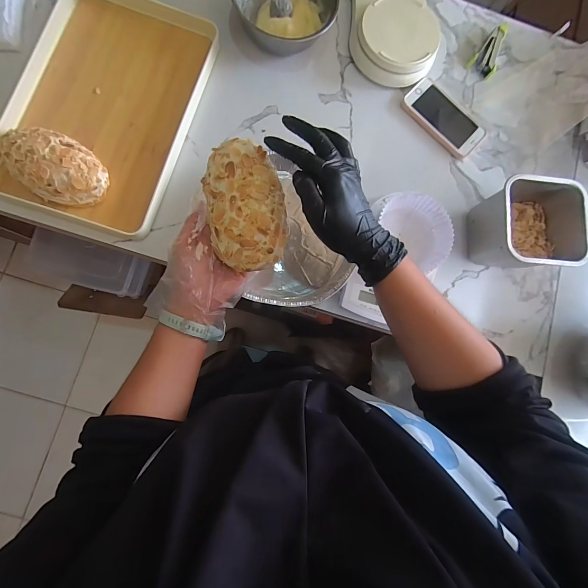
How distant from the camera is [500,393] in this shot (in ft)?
0.92

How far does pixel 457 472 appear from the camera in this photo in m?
0.20

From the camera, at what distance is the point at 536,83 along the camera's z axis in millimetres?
555

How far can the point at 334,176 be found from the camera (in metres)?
0.29

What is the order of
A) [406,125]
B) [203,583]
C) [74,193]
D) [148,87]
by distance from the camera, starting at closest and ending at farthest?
1. [203,583]
2. [74,193]
3. [148,87]
4. [406,125]

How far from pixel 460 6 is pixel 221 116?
470 mm

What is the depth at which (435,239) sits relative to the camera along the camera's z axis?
432mm

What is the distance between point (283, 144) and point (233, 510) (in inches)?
11.66

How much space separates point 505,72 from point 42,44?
73.1cm

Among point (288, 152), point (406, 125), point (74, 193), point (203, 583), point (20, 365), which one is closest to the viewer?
point (203, 583)

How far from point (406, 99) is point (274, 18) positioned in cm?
24.1

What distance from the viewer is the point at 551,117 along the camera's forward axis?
0.54 meters

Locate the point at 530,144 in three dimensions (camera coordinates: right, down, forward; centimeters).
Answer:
(38.4, -24.6, 52.8)

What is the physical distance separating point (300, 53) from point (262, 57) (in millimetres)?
65

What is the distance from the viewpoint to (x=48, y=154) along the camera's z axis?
363 millimetres

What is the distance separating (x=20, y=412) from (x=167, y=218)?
1.22m

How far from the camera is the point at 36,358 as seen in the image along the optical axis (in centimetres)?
112.9

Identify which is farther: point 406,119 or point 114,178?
point 406,119

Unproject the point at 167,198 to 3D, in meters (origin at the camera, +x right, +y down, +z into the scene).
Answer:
(-0.189, -0.142, 0.438)

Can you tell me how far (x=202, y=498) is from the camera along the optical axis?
156 millimetres

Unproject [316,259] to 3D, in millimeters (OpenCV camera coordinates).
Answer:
(31, -52, 459)

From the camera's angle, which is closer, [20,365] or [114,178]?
[114,178]

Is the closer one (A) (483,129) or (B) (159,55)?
(B) (159,55)
